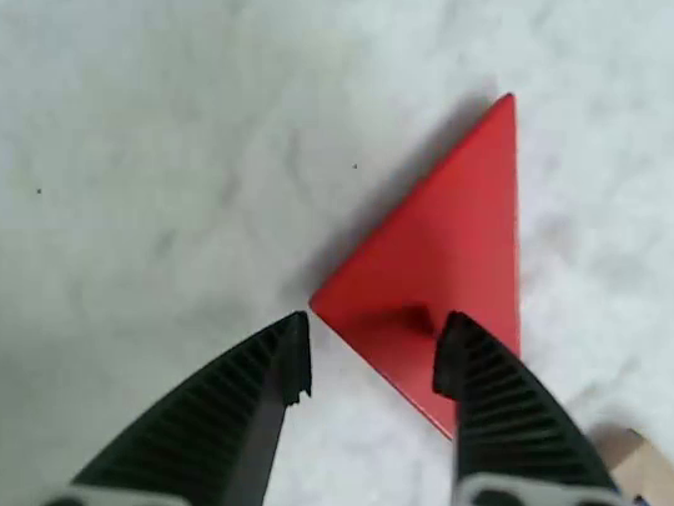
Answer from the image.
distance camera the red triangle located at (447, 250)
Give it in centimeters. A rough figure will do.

about 14cm

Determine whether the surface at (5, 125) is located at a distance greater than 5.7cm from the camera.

yes

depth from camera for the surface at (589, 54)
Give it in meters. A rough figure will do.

about 0.15m

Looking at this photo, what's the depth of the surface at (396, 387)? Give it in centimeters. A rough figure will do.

about 15cm

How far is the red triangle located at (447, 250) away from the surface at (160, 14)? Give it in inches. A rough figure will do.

about 4in

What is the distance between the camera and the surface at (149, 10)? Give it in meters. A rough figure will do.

about 0.14m

